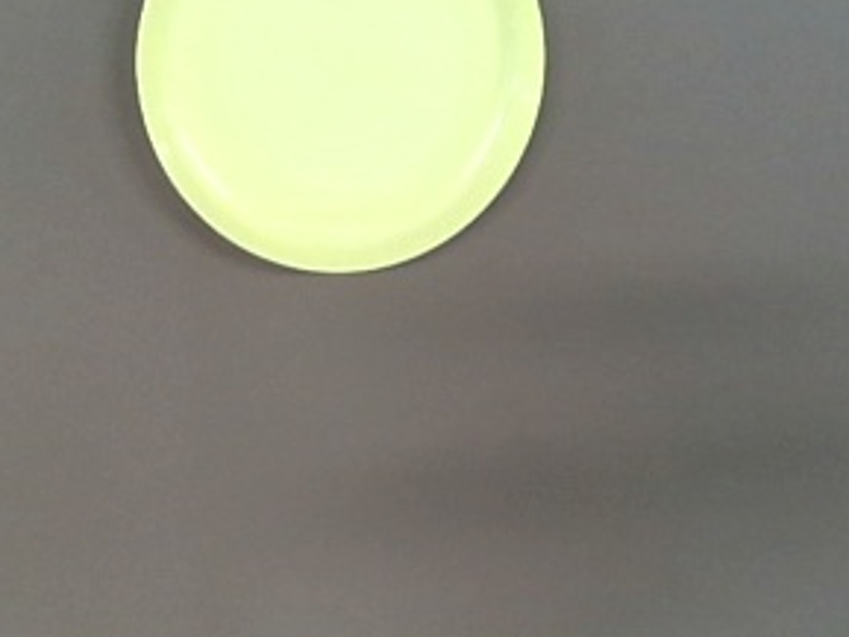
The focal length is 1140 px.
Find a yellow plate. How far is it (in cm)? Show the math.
Location: (342, 60)
Edge pixels: (136, 58), (544, 58)
Span in pixels = 544 − 136 = 408 px
True span ≈ 18.5 cm
Distance = focal length × true span / span in pixels = 1140 × 18.5 / 408 = 51.7 cm
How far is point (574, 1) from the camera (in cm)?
52.2
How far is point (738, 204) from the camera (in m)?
0.555
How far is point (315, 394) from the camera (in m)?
0.569
